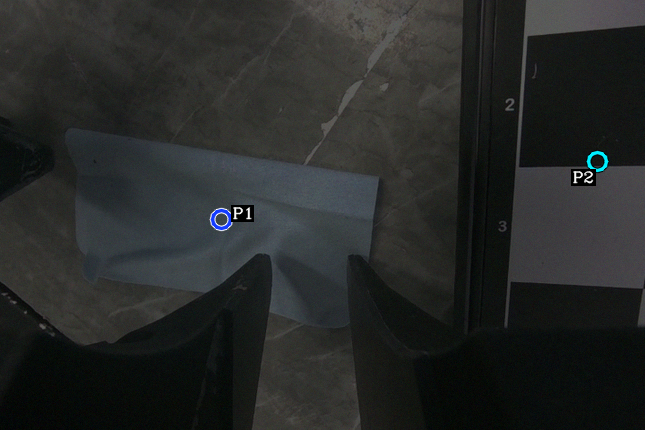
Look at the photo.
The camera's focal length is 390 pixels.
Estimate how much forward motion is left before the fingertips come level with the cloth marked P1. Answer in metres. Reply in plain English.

The cloth marked P1 is 0.021 metres ahead.

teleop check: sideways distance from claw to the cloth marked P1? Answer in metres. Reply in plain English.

Just about 0.036 metres to the left.

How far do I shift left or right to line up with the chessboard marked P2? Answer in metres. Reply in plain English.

Looks like 0.082 metres to the right.

